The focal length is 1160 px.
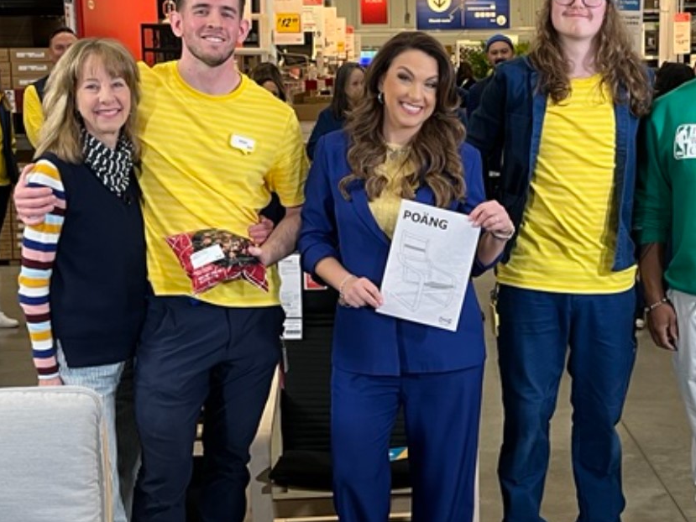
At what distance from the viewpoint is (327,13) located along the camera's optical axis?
20054 mm

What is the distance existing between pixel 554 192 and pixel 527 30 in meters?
30.3

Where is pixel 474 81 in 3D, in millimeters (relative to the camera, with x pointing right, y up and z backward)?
(957, 1349, -8722)

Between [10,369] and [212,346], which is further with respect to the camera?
[10,369]

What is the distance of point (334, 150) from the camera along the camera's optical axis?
2.76m

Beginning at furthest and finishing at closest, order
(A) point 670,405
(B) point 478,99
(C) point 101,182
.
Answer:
(A) point 670,405 → (B) point 478,99 → (C) point 101,182

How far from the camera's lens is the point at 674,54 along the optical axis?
49.1ft

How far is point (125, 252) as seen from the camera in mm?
2686

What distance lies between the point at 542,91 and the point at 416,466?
3.26 ft

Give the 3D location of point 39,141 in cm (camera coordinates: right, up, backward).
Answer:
(-70, 27, -270)

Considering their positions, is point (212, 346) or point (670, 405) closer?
point (212, 346)

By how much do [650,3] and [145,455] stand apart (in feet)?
69.7

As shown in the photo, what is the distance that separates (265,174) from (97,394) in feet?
3.10

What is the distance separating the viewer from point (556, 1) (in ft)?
9.58

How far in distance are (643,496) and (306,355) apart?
134cm

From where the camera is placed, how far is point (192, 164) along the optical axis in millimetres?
2667

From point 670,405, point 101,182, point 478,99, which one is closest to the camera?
point 101,182

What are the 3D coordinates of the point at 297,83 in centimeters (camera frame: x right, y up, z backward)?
(-59, 212, -1404)

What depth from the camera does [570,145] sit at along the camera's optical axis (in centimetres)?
294

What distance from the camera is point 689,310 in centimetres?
300

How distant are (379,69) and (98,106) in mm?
640

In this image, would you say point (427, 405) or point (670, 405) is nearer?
point (427, 405)

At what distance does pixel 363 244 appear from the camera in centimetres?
276
